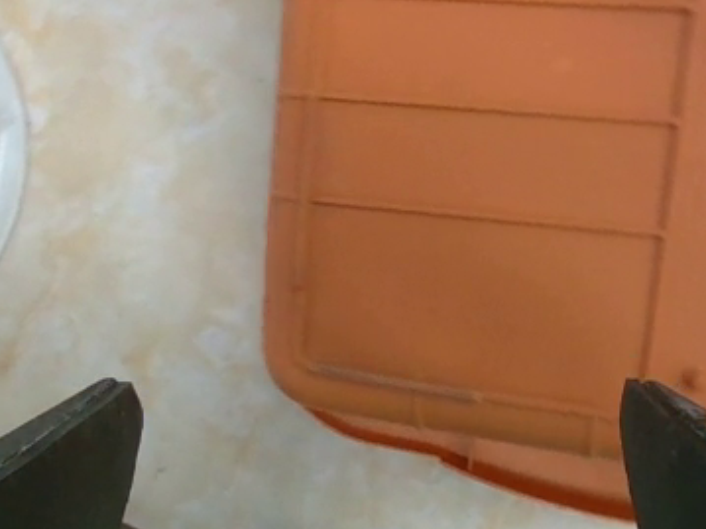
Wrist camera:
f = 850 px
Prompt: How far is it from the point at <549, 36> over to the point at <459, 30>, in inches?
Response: 1 inch

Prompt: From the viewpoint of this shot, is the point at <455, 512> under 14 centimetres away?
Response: no

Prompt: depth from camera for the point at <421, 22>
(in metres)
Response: 0.21 metres

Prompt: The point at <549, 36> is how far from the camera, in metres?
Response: 0.21 metres

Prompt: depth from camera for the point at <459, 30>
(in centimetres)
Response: 21 centimetres

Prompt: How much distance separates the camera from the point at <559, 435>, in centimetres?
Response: 21 centimetres

